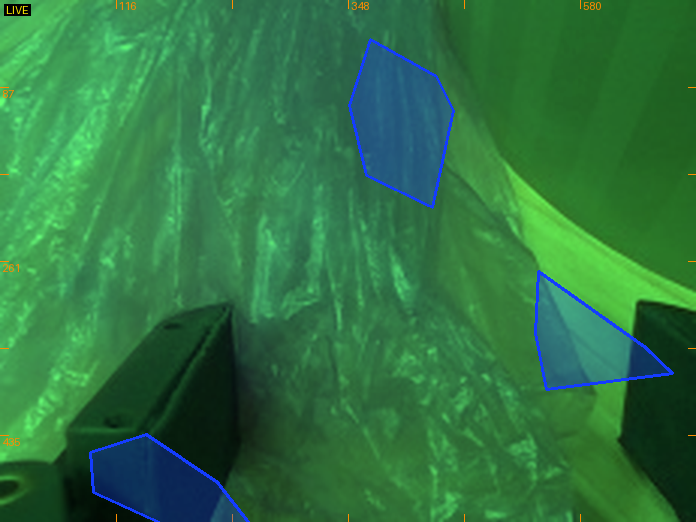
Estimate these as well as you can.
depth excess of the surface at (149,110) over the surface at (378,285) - 3.6 centimetres
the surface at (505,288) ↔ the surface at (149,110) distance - 8.0 centimetres
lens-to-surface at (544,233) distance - 12.5 centimetres
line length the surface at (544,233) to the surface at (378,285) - 4.4 centimetres
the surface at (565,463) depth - 8.4 centimetres
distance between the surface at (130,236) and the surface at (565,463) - 7.5 centimetres
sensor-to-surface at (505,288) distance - 9.9 centimetres
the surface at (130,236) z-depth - 10.8 centimetres
